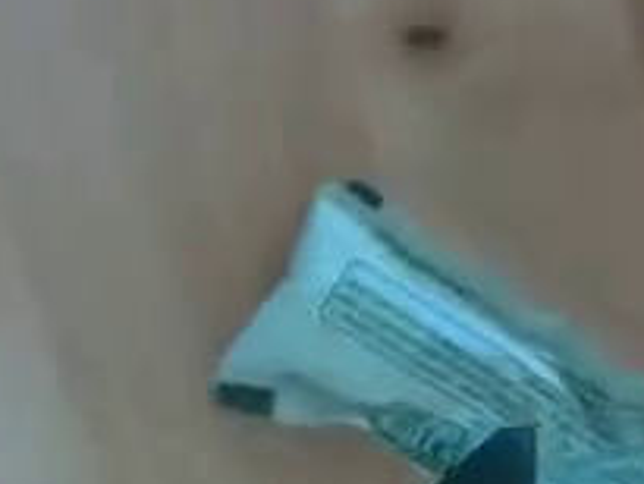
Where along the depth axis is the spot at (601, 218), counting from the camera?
0.112 m.
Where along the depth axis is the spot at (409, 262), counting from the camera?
0.117 m.
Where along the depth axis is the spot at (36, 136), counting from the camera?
0.127 m.
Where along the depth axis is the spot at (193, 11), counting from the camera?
0.120 m.
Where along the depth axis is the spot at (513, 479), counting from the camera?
0.090 m.
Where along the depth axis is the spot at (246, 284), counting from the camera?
0.124 m.
